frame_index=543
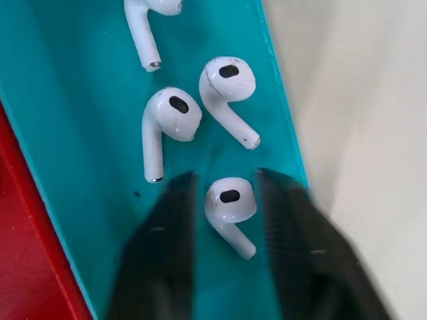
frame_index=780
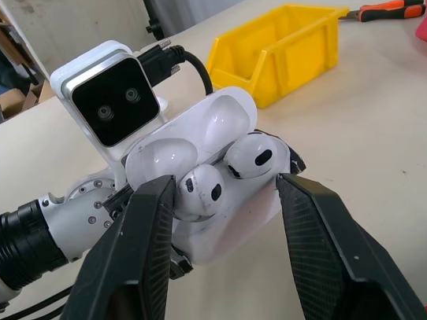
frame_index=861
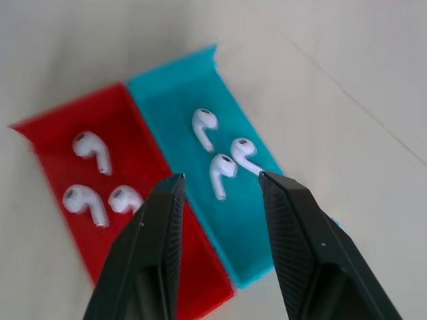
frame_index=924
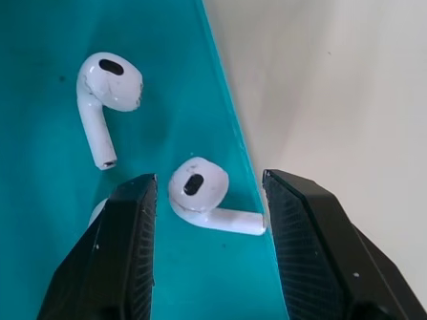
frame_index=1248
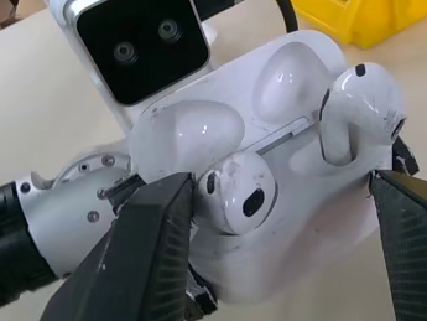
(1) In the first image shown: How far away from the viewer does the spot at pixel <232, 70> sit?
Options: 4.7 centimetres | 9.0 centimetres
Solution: 9.0 centimetres
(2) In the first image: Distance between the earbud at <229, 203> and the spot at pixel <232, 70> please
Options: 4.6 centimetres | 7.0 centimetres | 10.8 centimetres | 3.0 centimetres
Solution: 4.6 centimetres
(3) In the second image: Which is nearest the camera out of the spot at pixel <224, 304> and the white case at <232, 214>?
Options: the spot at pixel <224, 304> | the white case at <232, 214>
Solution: the white case at <232, 214>
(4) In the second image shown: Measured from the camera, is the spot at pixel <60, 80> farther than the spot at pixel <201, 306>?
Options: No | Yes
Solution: No
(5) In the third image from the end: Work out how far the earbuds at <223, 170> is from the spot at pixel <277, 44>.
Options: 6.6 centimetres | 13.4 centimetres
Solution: 13.4 centimetres
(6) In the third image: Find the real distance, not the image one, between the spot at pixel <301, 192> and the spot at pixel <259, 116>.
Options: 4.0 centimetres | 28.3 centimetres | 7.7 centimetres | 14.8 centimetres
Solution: 14.8 centimetres
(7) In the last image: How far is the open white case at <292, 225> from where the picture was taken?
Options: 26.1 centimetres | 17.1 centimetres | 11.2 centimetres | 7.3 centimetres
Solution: 11.2 centimetres
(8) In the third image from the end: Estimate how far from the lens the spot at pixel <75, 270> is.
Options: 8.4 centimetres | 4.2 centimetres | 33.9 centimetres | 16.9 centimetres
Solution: 16.9 centimetres
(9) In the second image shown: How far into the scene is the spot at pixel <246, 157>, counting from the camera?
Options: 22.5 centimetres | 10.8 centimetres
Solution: 10.8 centimetres
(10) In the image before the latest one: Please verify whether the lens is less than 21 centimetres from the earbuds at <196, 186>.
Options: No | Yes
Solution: Yes
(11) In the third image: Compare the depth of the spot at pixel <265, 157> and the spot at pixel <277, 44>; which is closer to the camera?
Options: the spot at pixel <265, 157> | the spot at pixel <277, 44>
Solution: the spot at pixel <265, 157>
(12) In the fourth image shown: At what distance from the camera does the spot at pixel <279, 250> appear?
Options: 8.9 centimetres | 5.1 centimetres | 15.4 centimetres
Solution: 8.9 centimetres
